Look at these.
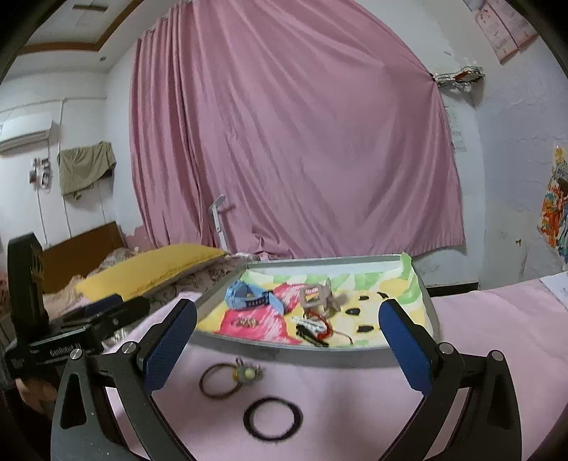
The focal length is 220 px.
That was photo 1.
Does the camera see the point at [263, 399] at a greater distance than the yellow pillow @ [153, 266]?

no

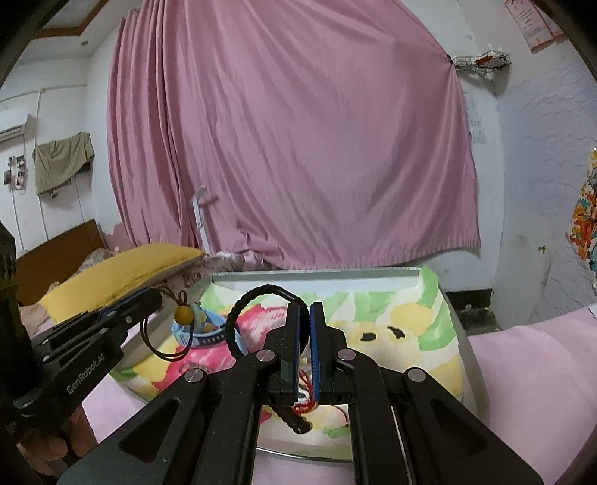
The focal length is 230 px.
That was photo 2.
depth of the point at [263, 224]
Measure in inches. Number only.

49.2

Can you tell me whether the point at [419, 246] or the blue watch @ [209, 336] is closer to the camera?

blue watch @ [209, 336]

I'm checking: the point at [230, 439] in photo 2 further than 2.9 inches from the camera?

no

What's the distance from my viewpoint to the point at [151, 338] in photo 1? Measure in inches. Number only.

2.7

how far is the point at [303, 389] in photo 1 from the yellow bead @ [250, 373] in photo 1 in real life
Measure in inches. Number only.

2.3

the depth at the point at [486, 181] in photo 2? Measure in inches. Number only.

32.0

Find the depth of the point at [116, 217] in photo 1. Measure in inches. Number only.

83.2

